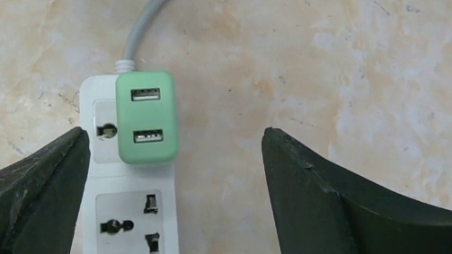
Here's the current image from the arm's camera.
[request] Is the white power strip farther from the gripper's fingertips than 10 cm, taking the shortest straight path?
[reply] No.
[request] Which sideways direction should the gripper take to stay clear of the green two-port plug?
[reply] Right.
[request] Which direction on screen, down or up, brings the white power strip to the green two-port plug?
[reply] Up.
